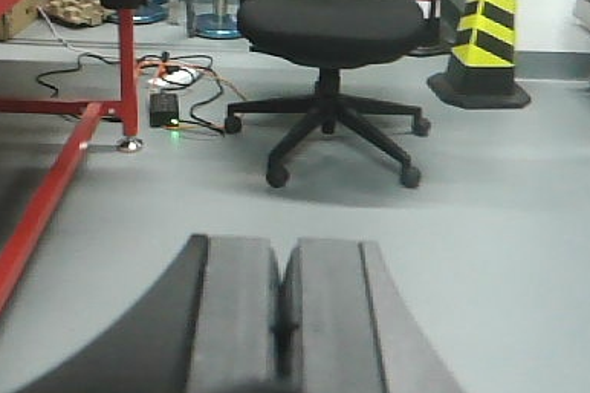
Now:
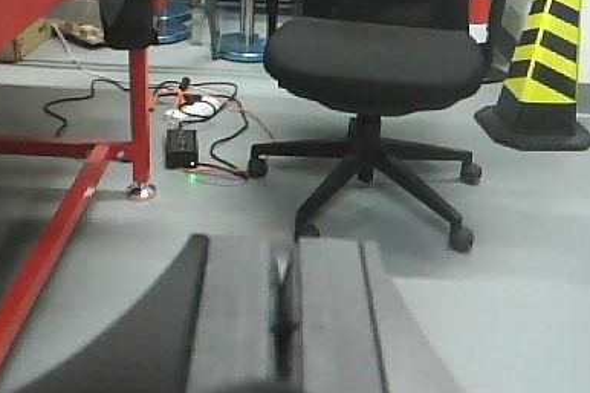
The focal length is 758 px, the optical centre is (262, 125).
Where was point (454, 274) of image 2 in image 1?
[404, 205]
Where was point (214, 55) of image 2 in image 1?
[190, 33]
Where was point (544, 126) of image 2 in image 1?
[487, 87]
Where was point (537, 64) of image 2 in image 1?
[478, 32]
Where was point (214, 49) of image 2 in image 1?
[190, 28]
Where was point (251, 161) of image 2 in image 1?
[227, 119]
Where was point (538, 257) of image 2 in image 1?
[476, 191]
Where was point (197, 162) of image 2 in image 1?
[179, 120]
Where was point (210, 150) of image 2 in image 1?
[189, 111]
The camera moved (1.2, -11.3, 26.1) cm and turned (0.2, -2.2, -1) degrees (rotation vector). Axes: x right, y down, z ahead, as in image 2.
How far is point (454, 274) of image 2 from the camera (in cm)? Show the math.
In image 1: (404, 205)
Lens distortion: small
With the camera's turn undone = (404, 205) rotated by (-0.2, 2.2, 1) degrees = (433, 211)
Disparity in y = 211 - 274 = -63 px
Pixels from centre = 211 - 125 = 86 px
Depth = (focal length · move down - pixels from centre · move ahead) / disparity = (758 · (-11.3) - 86 · 26.1) / (-63) = (-8565.4 - 2244.6) / (-63) = -10810 / (-63) = 171.6 cm
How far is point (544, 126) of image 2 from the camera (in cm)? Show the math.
In image 1: (487, 87)
Lens distortion: small
With the camera's turn undone = (487, 87) rotated by (-0.2, 2.2, 1) degrees = (520, 93)
Disparity in y = 93 - 126 = -33 px
Pixels from centre = 93 - 125 = -32 px
Depth = (focal length · move down - pixels from centre · move ahead) / disparity = (758 · (-11.3) - (-32) · 26.1) / (-33) = (-8565.4 - (-835.2)) / (-33) = -7730.2 / (-33) = 234.2 cm
